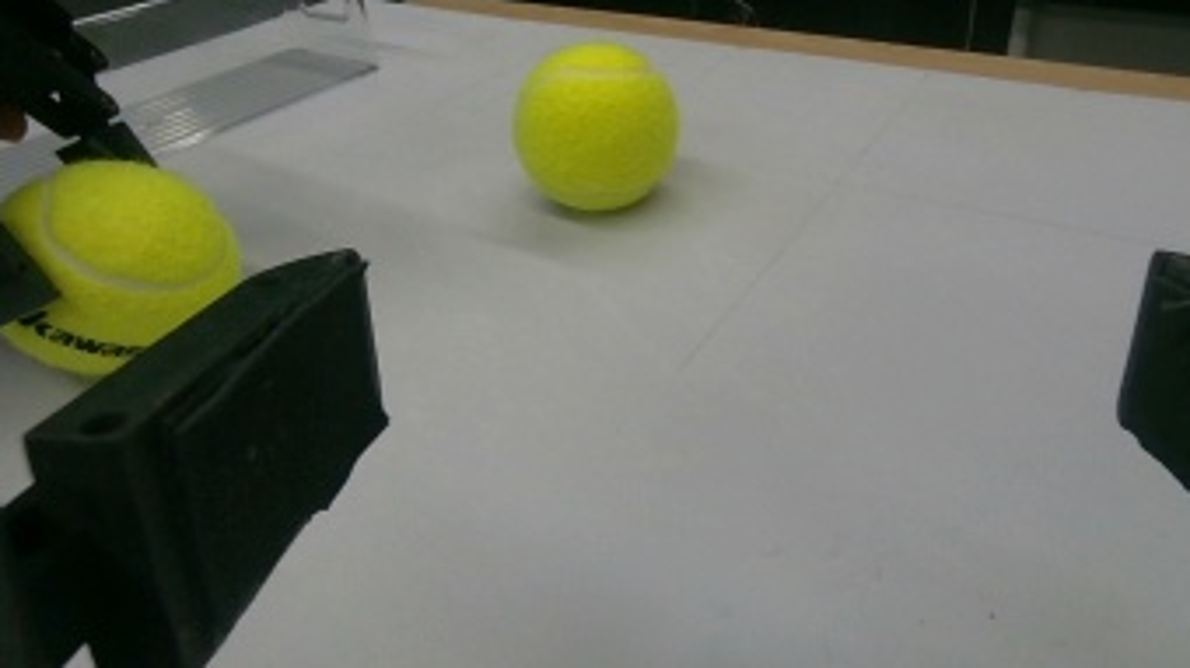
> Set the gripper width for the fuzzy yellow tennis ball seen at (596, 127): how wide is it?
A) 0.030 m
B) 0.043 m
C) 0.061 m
C
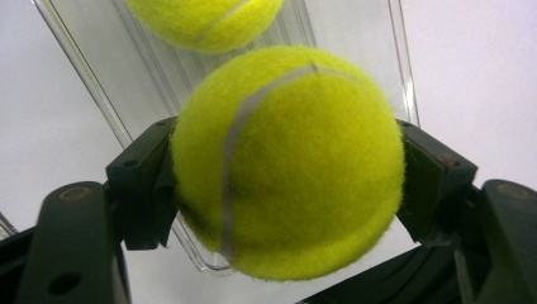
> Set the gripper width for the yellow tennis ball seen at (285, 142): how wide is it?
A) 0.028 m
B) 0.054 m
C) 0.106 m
B
